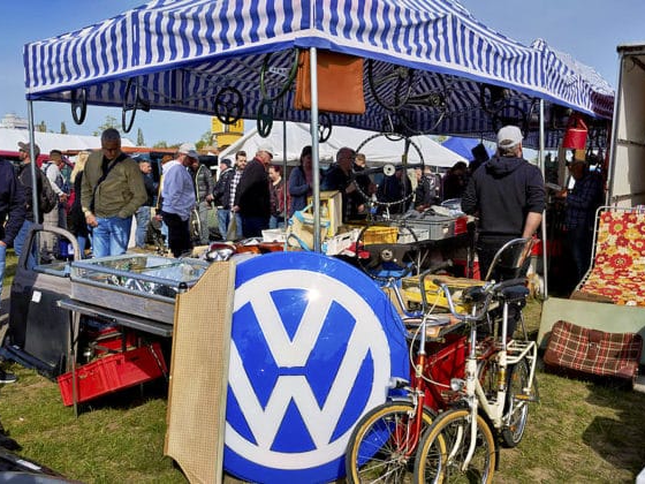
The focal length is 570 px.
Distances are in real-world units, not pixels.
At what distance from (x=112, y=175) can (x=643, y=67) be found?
6.58 metres

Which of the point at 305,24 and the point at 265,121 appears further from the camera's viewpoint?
the point at 265,121

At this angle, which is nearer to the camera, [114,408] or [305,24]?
[305,24]

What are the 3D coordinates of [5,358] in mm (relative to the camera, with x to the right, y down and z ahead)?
(-2691, 991, 4801)

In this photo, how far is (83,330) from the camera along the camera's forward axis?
14.3ft

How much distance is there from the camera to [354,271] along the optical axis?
2886mm

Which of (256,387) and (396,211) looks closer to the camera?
(256,387)

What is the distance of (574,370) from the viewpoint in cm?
460

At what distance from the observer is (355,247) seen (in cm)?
402

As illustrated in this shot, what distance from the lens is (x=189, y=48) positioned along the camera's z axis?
3921mm

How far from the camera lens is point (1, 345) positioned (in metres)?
4.95

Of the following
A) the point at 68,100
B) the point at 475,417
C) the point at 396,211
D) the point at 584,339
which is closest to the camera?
the point at 475,417

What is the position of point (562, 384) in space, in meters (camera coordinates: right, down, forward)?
(1.88, 1.11, 4.50)

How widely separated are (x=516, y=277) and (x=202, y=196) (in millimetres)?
8755

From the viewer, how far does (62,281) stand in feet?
14.3

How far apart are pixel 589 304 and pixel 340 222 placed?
2333mm

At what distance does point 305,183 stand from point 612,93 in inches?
235

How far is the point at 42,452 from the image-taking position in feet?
11.0

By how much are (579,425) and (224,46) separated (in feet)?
11.2

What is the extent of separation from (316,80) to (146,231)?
8209 millimetres

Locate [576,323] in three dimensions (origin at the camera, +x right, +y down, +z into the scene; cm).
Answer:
(217, 69, 492)

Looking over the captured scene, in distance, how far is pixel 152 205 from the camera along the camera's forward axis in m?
14.6

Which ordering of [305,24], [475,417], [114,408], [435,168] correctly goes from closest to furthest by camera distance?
[475,417] → [305,24] → [114,408] → [435,168]
